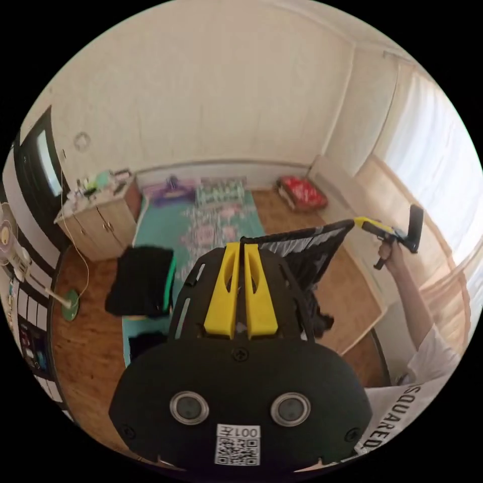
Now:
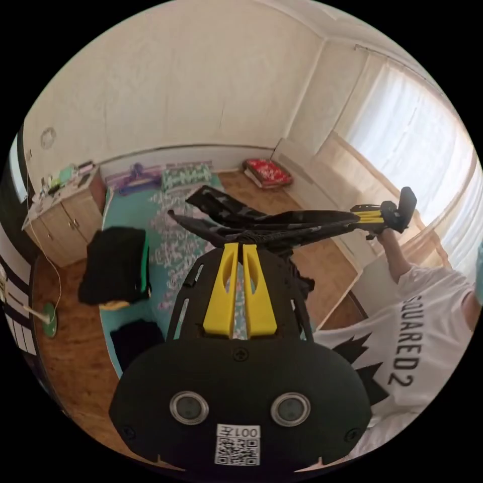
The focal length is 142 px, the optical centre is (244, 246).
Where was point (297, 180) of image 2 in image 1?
[332, 203]
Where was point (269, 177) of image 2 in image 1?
[303, 199]
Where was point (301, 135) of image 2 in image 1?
[339, 154]
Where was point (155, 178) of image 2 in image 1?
[189, 192]
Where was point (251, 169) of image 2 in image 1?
[286, 188]
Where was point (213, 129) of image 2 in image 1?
[248, 146]
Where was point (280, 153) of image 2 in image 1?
[316, 172]
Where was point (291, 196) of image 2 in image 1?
[324, 220]
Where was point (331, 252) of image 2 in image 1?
[358, 287]
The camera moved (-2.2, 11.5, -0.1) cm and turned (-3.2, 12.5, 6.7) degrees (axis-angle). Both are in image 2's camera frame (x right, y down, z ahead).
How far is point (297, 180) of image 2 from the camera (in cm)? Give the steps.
Same point in image 1: (332, 203)
Lens distortion: too large to triangulate
Depth ≈ 145.9 cm
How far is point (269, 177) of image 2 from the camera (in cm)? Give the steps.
Same point in image 1: (303, 199)
Lens distortion: too large to triangulate
Depth ≈ 134.3 cm
